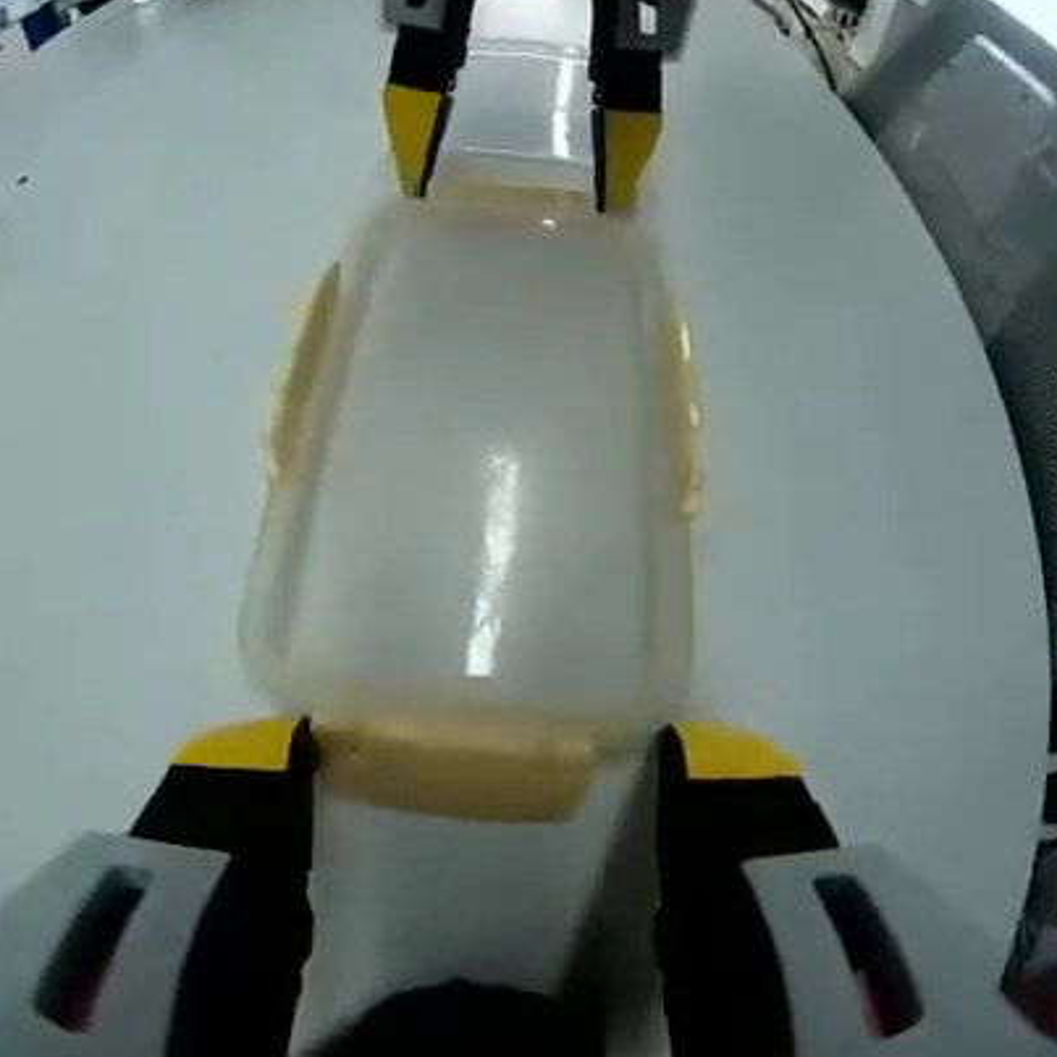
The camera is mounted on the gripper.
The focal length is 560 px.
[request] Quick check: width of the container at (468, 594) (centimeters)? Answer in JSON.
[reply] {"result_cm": 11.7}
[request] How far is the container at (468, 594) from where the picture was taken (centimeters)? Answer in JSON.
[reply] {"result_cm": 13.6}
